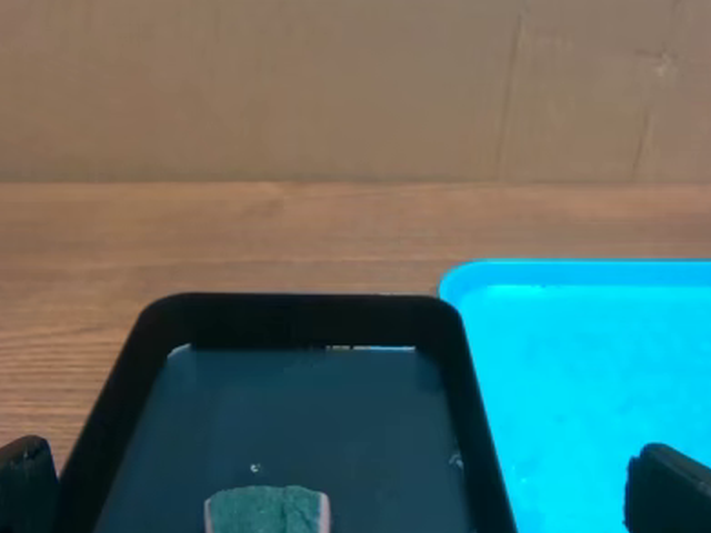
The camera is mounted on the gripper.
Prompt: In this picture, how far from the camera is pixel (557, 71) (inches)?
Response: Approximately 22.5 inches

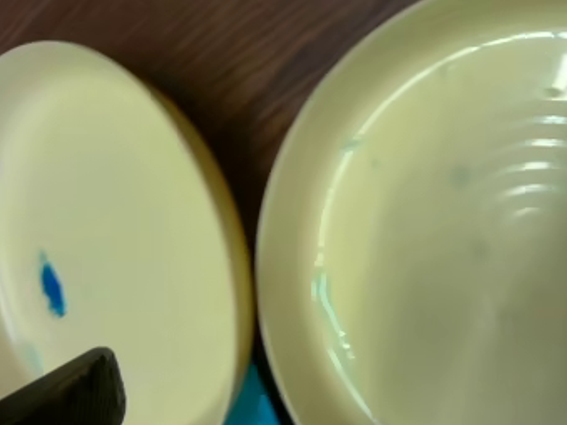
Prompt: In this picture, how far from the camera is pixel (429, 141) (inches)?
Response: Approximately 6.8 inches

